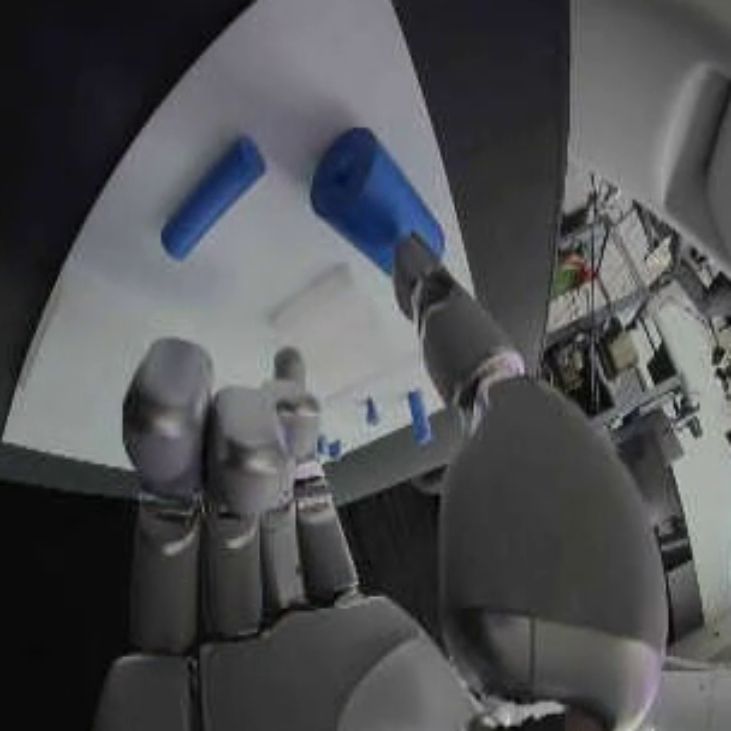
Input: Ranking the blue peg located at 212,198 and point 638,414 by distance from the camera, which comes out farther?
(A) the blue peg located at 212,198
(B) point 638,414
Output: B
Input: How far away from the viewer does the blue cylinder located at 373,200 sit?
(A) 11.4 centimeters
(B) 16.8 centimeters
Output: A
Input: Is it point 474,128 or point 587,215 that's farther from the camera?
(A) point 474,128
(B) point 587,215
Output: B
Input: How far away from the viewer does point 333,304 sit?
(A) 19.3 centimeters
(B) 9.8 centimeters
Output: A
